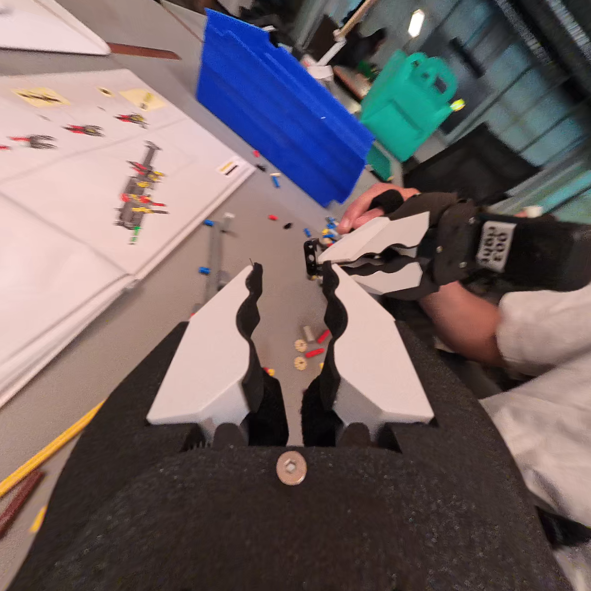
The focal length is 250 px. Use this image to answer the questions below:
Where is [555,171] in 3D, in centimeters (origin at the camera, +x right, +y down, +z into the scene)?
(503.3, -240.5, 480.1)

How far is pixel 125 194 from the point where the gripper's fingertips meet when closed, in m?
0.179

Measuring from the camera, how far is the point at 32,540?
0.104 metres

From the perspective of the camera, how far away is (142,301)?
0.594ft

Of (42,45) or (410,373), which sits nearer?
(410,373)

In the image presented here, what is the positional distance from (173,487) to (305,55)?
1310mm

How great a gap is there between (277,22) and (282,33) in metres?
0.023

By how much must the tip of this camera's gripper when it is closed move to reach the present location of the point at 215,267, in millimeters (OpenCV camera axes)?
(-72, -11, 73)

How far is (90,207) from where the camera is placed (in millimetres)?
192

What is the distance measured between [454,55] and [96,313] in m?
6.938

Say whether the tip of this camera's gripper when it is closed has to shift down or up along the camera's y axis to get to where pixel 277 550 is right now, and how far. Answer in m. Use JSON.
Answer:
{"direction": "down", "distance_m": 0.055}

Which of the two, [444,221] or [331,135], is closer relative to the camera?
[444,221]

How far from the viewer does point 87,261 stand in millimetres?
162

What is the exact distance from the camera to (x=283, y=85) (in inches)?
13.19

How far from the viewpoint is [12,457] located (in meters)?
0.113

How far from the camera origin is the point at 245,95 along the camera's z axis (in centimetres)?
35.9

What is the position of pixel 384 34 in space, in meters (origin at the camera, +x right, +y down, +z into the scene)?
(1.328, -3.883, 3.682)

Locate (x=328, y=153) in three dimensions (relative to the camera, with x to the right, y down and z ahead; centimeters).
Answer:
(4.9, -21.4, 37.3)

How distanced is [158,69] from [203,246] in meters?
0.337

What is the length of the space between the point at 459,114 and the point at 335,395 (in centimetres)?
688.1

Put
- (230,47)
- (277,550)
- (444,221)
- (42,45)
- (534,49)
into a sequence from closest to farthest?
(277,550) → (444,221) → (42,45) → (230,47) → (534,49)

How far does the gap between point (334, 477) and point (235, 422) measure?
0.111 ft

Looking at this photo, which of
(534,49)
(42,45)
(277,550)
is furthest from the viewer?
(534,49)

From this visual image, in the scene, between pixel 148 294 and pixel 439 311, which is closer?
pixel 148 294

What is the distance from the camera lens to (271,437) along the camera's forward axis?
0.585 feet

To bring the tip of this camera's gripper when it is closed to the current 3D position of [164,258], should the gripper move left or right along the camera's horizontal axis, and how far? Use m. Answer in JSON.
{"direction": "left", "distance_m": 0.109}

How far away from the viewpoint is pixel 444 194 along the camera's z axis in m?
0.198
